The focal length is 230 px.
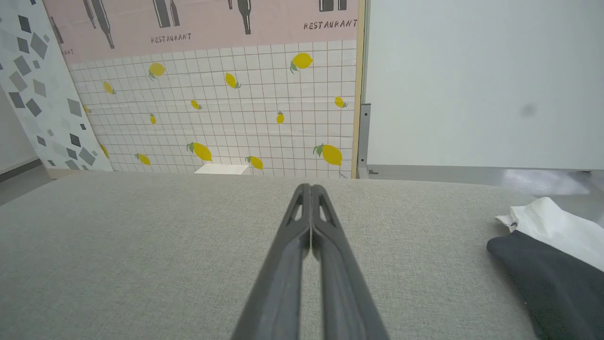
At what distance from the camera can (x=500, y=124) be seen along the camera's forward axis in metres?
0.939

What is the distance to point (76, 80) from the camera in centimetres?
101.8

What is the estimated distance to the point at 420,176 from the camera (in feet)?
3.646

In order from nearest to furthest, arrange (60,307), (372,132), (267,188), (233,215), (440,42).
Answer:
(60,307) → (233,215) → (267,188) → (440,42) → (372,132)

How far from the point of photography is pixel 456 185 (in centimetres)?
40.7

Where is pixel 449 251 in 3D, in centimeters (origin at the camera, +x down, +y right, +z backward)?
(9.4, 16.9, -26.0)

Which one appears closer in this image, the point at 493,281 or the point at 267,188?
the point at 493,281

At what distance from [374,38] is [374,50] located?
4.4 cm

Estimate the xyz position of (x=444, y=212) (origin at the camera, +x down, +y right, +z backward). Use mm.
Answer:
(62, 206, -330)

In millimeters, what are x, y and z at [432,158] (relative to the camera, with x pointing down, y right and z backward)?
(-51, 606, -1059)

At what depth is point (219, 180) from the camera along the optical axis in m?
0.459

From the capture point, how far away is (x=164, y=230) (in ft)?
1.046

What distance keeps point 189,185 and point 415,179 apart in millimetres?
1027

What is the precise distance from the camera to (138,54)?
90.9 centimetres

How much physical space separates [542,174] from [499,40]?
2.076ft

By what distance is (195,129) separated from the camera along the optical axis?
102.0cm

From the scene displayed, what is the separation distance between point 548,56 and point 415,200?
38.61 inches

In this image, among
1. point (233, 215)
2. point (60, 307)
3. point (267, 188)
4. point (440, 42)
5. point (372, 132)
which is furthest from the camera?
point (372, 132)

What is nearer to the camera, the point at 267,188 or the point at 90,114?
the point at 267,188

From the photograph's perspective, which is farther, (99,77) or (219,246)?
(99,77)

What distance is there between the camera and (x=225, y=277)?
24.4 cm

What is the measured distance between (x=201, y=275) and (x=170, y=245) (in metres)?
0.073

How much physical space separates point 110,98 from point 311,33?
948 millimetres
